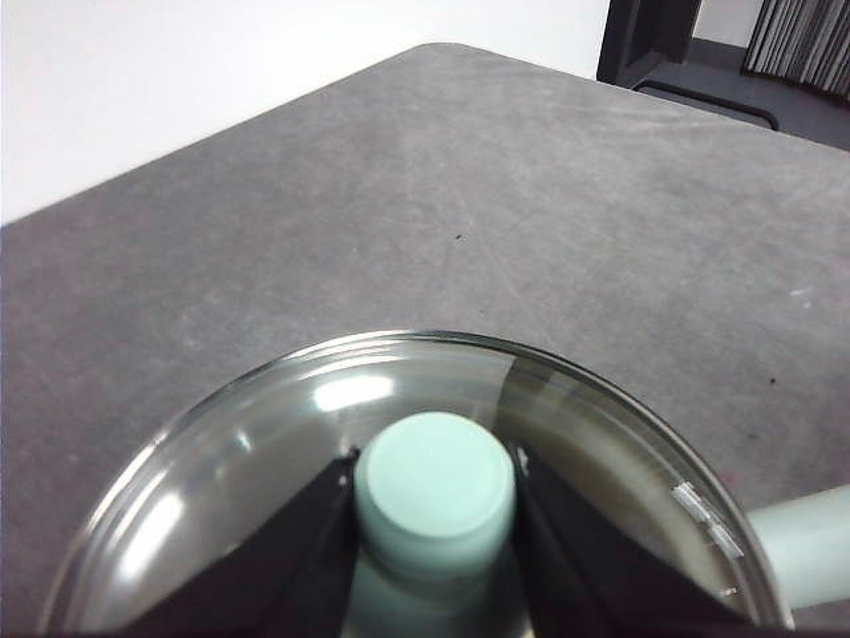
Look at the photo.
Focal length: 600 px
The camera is 11.1 inches above the table.
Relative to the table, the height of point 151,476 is 5.8 inches.
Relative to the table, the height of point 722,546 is 5.6 inches.
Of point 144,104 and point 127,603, point 127,603 is higher.
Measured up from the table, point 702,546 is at 5.4 inches.
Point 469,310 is 0.0 inches above the table.
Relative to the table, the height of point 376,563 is 7.0 inches.
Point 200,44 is 3.2 inches above the table.
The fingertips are 6.9 inches off the table.
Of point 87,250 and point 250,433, point 250,433 is higher.
